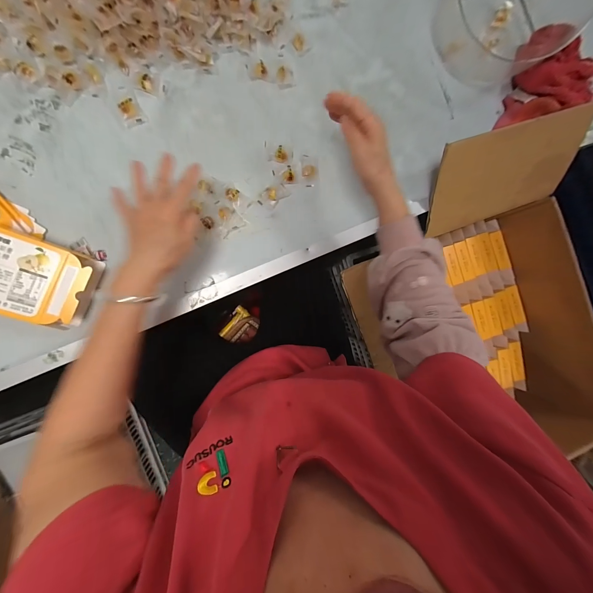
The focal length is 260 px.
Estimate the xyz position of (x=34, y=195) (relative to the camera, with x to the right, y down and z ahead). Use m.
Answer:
(-0.387, -0.150, 0.385)

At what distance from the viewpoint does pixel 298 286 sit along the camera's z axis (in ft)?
1.80

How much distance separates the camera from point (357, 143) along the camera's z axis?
32.9 centimetres

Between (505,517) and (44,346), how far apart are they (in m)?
0.54

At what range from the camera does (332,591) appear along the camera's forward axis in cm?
14.1

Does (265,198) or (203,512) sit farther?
(265,198)

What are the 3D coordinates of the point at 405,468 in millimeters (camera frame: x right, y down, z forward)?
(84, 133, 201)

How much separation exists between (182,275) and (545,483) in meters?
0.45

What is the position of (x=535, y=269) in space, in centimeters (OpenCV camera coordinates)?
(60.8, -6.8, 66.2)

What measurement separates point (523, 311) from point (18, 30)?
116.3 cm

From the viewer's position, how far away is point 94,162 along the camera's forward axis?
0.40 metres

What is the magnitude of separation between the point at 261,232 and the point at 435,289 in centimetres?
27.5

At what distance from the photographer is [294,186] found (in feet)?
1.45

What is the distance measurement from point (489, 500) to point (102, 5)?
27.13 inches

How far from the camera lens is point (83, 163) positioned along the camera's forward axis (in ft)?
1.31

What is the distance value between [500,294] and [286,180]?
0.65 meters

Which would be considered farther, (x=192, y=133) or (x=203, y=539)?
(x=192, y=133)

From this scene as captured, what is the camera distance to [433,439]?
21.1 centimetres

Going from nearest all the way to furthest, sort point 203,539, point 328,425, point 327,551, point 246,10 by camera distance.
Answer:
point 327,551 → point 203,539 → point 328,425 → point 246,10

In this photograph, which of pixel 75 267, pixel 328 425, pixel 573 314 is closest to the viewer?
pixel 328 425

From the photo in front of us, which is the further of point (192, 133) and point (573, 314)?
point (573, 314)

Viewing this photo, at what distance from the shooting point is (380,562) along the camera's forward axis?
0.15m

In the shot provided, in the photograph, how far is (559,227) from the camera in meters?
0.58
